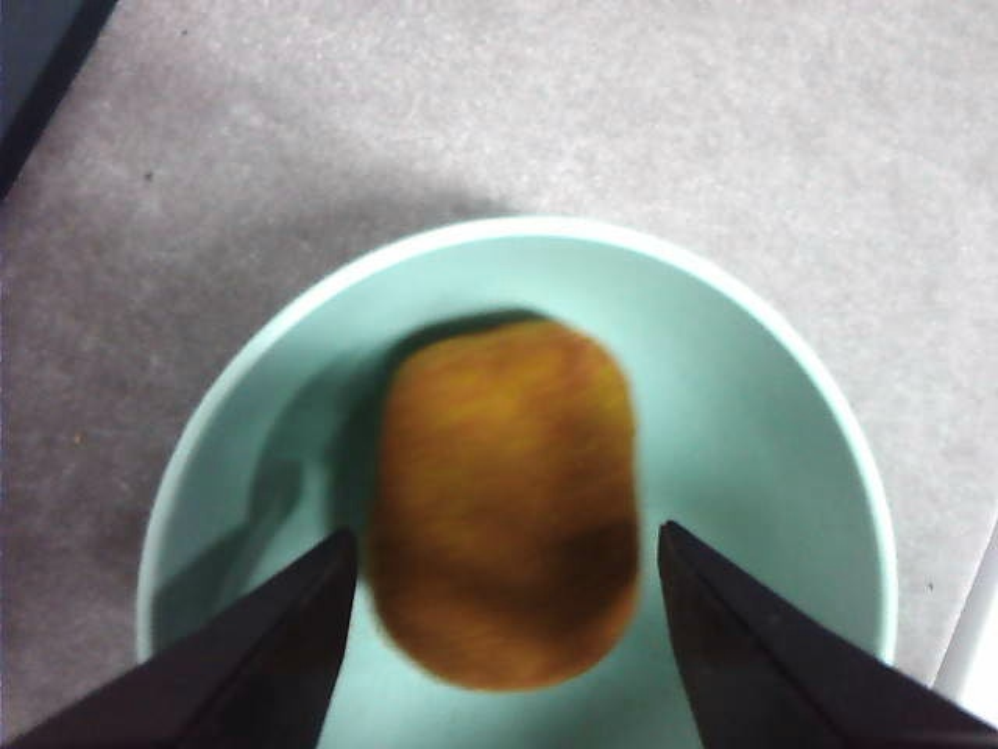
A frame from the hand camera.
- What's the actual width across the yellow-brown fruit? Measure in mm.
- Roughly 48 millimetres.
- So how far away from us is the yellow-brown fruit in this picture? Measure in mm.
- About 120 millimetres.
